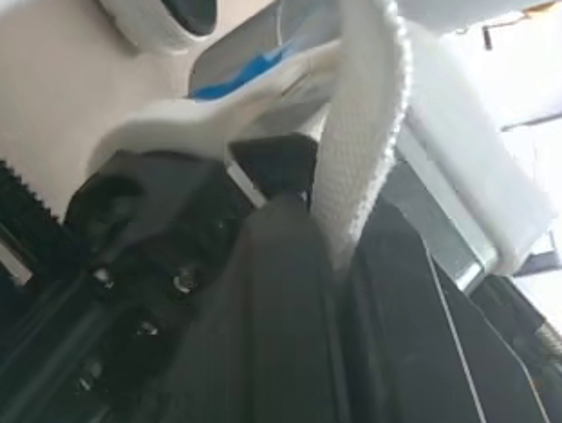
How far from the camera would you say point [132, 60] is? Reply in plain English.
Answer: I'd say 32.7 cm.
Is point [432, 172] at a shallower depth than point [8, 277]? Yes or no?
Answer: yes
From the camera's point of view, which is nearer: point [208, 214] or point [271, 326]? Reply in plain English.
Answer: That's point [271, 326].
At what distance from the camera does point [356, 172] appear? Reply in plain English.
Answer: It's about 7.4 cm away.
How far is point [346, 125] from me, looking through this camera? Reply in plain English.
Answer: The camera is 7.2 cm from point [346, 125].
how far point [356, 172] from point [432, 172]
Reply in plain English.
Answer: About 4.3 cm.
